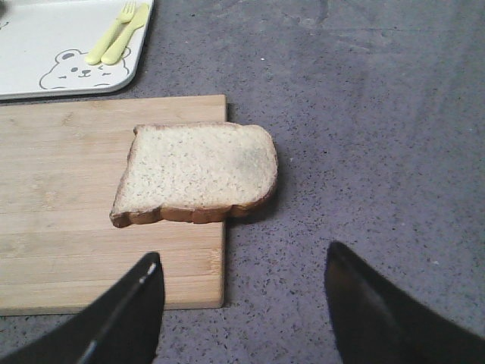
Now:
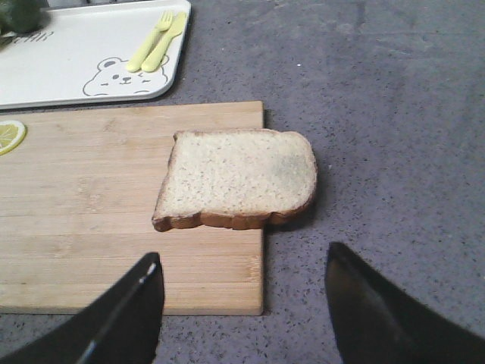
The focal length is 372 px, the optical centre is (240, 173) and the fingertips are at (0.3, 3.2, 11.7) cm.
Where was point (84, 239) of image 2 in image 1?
[39, 237]
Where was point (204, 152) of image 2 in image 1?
[165, 146]
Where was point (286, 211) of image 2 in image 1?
[247, 203]
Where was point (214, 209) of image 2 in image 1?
[175, 203]
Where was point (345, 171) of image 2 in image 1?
[305, 164]
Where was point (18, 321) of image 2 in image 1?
out of view
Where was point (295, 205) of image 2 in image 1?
[255, 197]
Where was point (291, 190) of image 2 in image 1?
[252, 183]
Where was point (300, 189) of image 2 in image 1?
[261, 182]
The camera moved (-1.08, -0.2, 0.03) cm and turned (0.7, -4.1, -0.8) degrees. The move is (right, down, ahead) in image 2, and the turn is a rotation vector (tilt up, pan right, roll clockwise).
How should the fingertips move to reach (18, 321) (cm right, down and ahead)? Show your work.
Match in image 1: out of view, so can't triangulate
Estimated depth: about 29.4 cm
Right of the camera: about -17.3 cm
Down from the camera: about 11.5 cm
Offset = (right, down, depth) - fingertips = (-17.3, 11.5, 29.4) - (0.3, 3.2, 11.7) = (-17.6, 8.3, 17.7) cm
Would closing now pinch that exact spot? no
